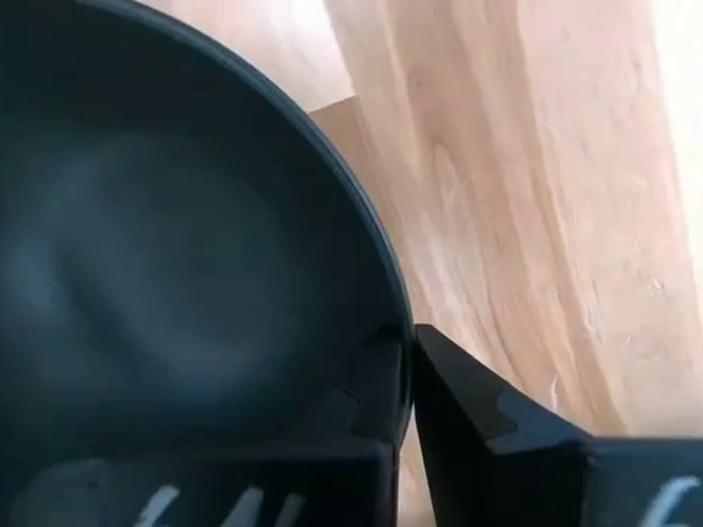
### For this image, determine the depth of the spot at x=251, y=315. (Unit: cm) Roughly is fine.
roughly 15cm

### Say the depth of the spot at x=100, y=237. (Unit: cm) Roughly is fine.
roughly 15cm

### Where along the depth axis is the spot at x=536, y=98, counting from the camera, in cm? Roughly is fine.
roughly 15cm

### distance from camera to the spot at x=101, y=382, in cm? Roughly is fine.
roughly 16cm

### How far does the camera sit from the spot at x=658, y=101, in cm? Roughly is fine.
roughly 14cm

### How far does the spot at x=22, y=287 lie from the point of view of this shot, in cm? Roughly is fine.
roughly 15cm

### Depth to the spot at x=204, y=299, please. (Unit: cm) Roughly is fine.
roughly 15cm

